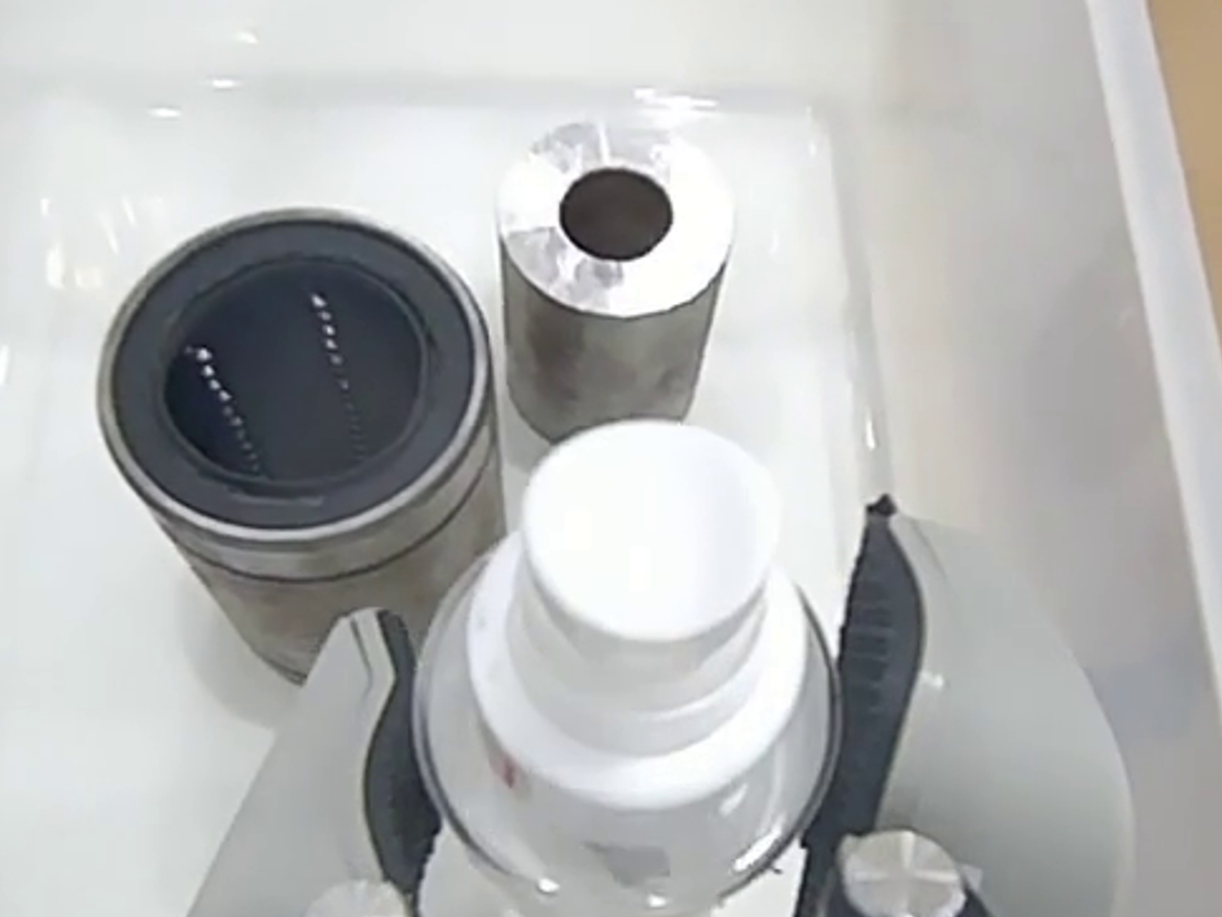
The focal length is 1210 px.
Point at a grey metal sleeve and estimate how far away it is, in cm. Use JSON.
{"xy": [611, 280], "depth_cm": 18.8}
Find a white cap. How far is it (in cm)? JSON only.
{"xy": [636, 676], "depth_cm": 9.0}
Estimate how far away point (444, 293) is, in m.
0.164
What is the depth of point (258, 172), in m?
0.249
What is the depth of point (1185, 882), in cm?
13.2
